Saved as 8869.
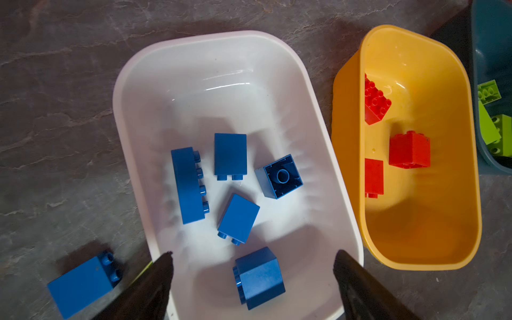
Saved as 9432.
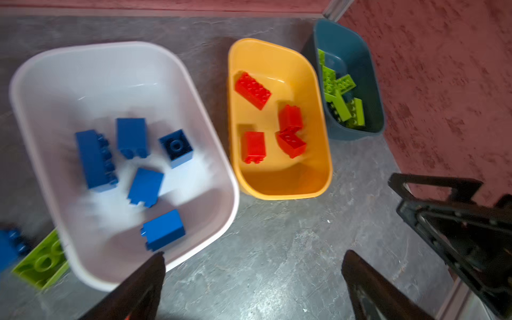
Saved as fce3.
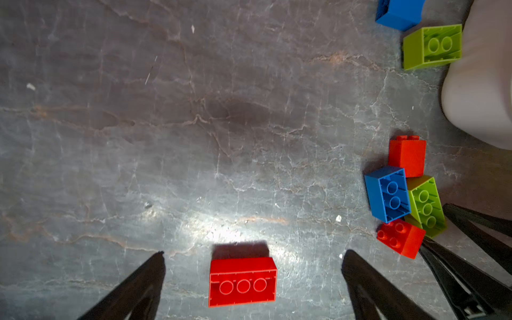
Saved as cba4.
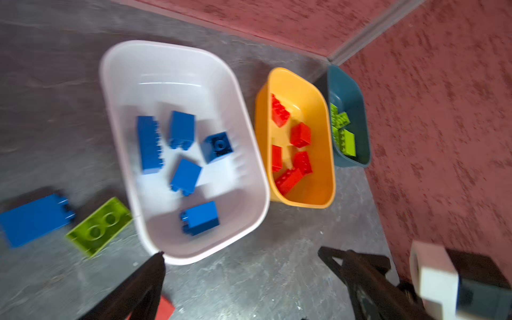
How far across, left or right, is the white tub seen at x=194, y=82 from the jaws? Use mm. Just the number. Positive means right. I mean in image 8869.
-61
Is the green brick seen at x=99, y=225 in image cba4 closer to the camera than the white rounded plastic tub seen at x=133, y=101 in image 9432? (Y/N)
Y.
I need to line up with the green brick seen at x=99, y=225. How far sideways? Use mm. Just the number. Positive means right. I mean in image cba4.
-160
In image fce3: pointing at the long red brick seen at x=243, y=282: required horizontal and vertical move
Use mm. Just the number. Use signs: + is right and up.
-9, -87
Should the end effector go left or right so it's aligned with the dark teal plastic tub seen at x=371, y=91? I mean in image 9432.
right
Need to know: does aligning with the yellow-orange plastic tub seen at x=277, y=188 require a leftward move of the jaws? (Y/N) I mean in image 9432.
N.
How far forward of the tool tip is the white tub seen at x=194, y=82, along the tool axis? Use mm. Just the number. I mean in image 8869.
145
